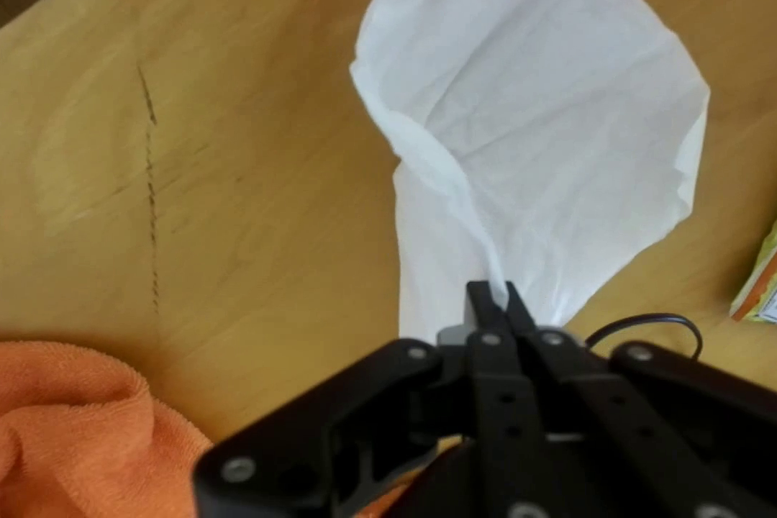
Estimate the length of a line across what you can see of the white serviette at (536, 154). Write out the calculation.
Physical size ≈ 14.6 cm
Opposite edges: (395, 171), (703, 136)
Size in the image = √((703 - 395)² + (171 - 136)²) = 310 px
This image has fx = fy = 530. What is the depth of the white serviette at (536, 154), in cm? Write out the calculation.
Depth = focal length · physical size / size in the image = 530 · 14.6 / 310 = 25.0 cm
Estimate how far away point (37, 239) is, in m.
0.220
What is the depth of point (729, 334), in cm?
31.2
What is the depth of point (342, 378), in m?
0.109
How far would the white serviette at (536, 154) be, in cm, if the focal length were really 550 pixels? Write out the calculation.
Depth = focal length · physical size / size in the image = 550 · 14.6 / 310 = 25.9 cm
